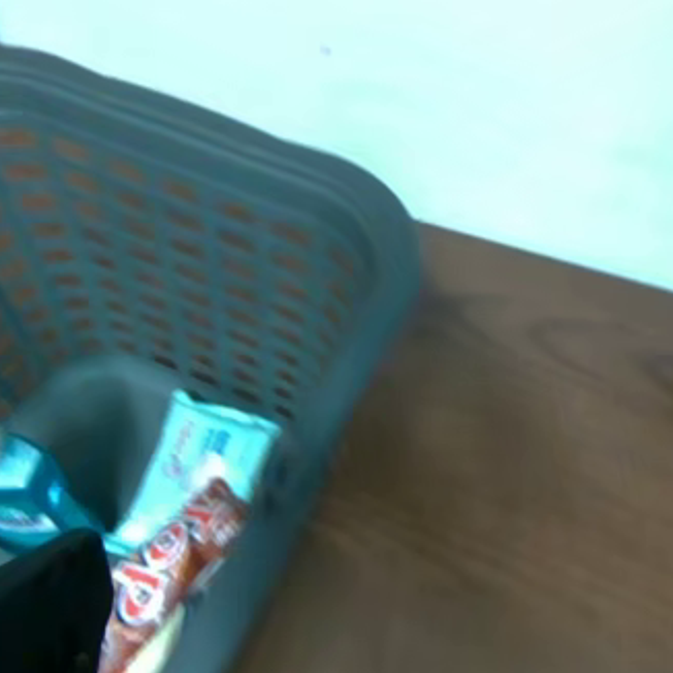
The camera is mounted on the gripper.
[INFO] lateral correction for the grey basket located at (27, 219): left
[INFO] the grey basket z distance from camera (cm): 42.5
